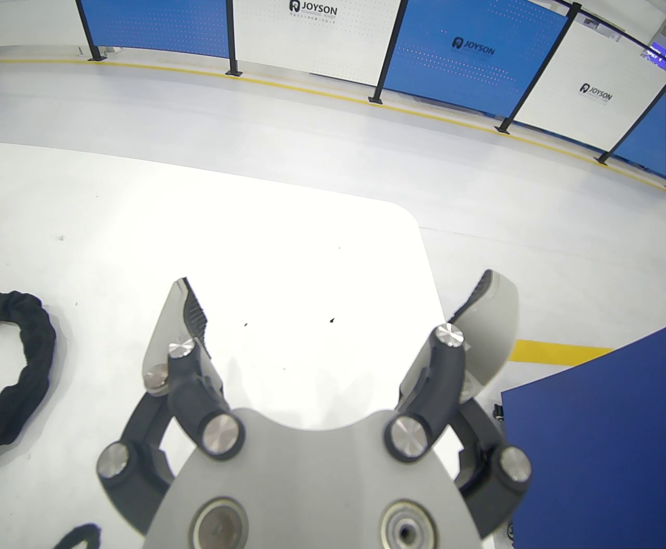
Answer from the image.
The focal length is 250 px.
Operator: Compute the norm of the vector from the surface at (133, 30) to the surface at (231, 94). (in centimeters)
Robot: roughly 119.8 centimeters
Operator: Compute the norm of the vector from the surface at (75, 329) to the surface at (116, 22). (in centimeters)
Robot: roughly 338.6 centimeters
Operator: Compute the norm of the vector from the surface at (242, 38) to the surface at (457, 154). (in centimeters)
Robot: roughly 217.1 centimeters
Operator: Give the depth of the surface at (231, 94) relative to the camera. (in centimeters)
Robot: The camera is 211.9 centimeters from the surface at (231, 94).
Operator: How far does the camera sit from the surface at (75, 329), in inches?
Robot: The camera is 9.1 inches from the surface at (75, 329).
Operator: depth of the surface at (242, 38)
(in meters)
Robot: 2.143 meters, roughly.
